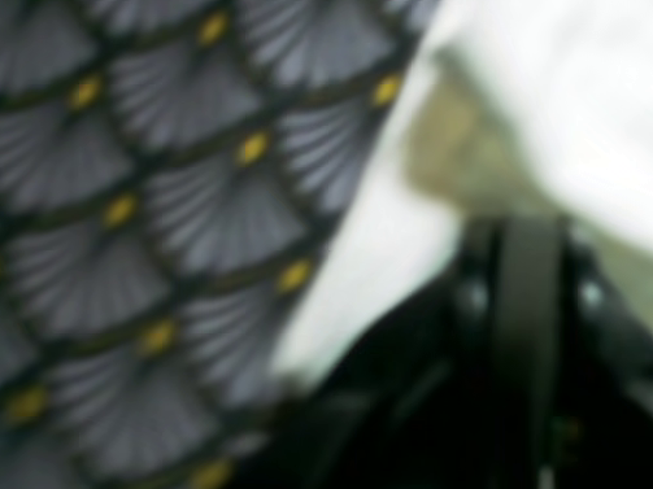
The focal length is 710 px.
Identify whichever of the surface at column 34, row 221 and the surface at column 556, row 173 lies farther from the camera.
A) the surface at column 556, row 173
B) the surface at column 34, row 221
B)

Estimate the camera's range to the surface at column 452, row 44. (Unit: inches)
5in

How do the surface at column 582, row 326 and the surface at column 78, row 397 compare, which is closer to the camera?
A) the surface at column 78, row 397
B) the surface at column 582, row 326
B)

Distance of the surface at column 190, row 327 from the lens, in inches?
5in

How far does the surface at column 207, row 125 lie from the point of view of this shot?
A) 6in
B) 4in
A)

